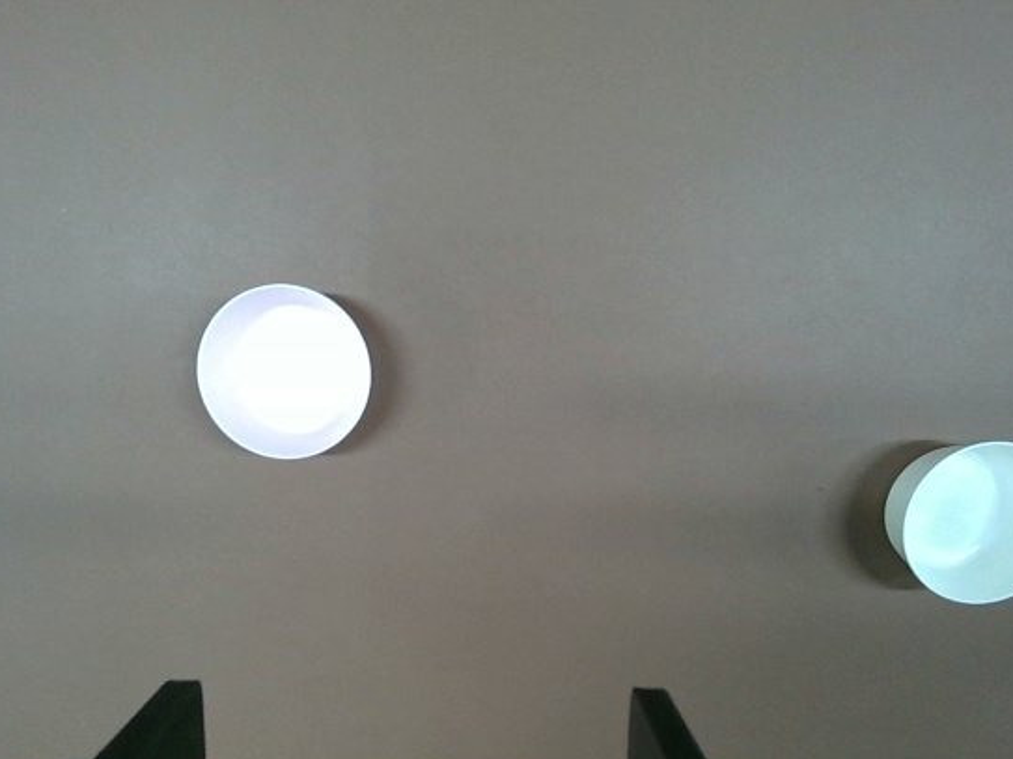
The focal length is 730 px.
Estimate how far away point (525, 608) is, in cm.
56.8
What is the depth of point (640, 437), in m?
0.54
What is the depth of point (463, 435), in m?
0.54
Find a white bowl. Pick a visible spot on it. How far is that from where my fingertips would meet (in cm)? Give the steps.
Where the fingertips would meet: at (417, 728), depth ≈ 16.4 cm
White bowl: at (978, 524), depth ≈ 53.1 cm
Ahead = object depth - fingertip depth = 53.1 - 16.4 = 36.7 cm
Right of the fingertips ≈ 39.3 cm
Down from the fingertips ≈ -1.1 cm
Straight-line distance = √(ahead² + right² + down²) = √(36.7² + 39.3² + (-1.1)²) = 53.8 cm
